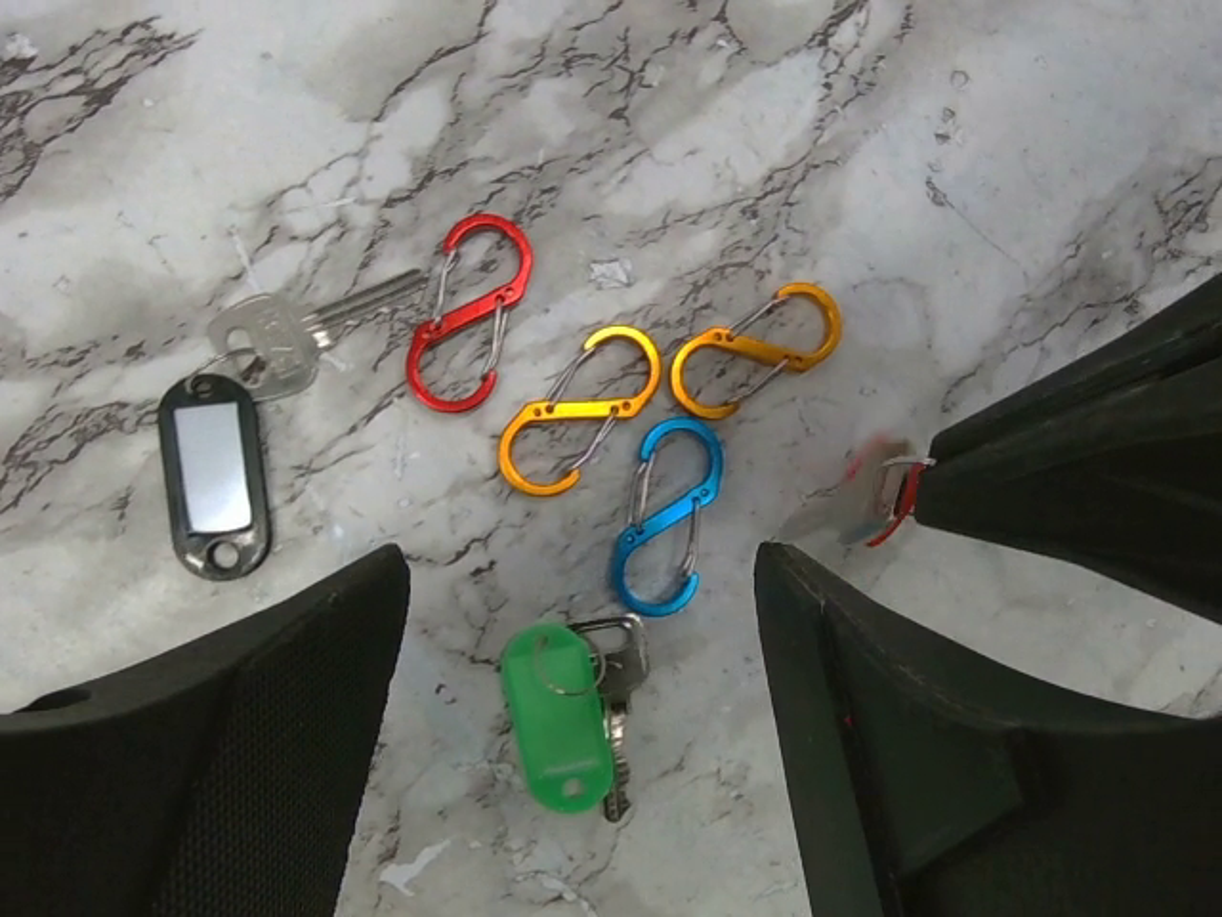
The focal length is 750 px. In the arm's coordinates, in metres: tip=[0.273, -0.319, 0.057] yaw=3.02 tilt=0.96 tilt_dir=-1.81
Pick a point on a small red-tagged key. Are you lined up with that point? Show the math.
Small red-tagged key: at (890, 497)
Where the gripper would land if lowered straight down: (561, 554)
Offset right in the picture ≈ 0.064 m
Offset up in the picture ≈ 0.012 m
Picture right, in the arm's axes = (cos(yaw), sin(yaw)) = (cos(3.02), sin(3.02)) = (-0.993, 0.121)
Picture up, in the arm's axes = (-sin(yaw), cos(yaw)) = (-0.121, -0.993)
Move = offset right · picture right + offset up · picture up = 0.064 · (-0.993, 0.121) + 0.012 · (-0.121, -0.993) = (-0.065, -0.004) m
Goal = tip + move = (0.273, -0.319) + (-0.065, -0.004) = (0.208, -0.323) m
Length of the move = √((-0.065)² + (-0.004)²) = 0.065 m
Lined up (within 0.02 m)? 0.065 ≥ 0.02, so no
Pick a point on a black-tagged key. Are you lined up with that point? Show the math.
Black-tagged key: at (216, 469)
Where the gripper would land if lowered straight down: (561, 554)
Offset right in the picture ≈ -0.082 m
Offset up in the picture ≈ 0.021 m
Picture right, in the arm's axes = (cos(yaw), sin(yaw)) = (cos(3.02), sin(3.02)) = (-0.993, 0.121)
Picture up, in the arm's axes = (-sin(yaw), cos(yaw)) = (-0.121, -0.993)
Move = offset right · picture right + offset up · picture up = -0.082 · (-0.993, 0.121) + 0.021 · (-0.121, -0.993) = (0.079, -0.031) m
Goal = tip + move = (0.273, -0.319) + (0.079, -0.031) = (0.352, -0.350) m
Length of the move = √(0.079² + (-0.031)²) = 0.085 m
Lined up (within 0.02 m)? 0.085 ≥ 0.02, so no
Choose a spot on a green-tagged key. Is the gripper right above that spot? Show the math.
Green-tagged key: at (564, 717)
Where the gripper would land if lowered straight down: (561, 554)
Offset right in the picture ≈ 0.000 m
Offset up in the picture ≈ -0.040 m
Picture right, in the arm's axes = (cos(yaw), sin(yaw)) = (cos(3.02), sin(3.02)) = (-0.993, 0.121)
Picture up, in the arm's axes = (-sin(yaw), cos(yaw)) = (-0.121, -0.993)
Move = offset right · picture right + offset up · picture up = 0.000 · (-0.993, 0.121) + (-0.040) · (-0.121, -0.993) = (0.005, 0.040) m
Goal = tip + move = (0.273, -0.319) + (0.005, 0.040) = (0.278, -0.279) m
Length of the move = √(0.005² + 0.040²) = 0.040 m
Lined up (within 0.02 m)? 0.040 ≥ 0.02, so no
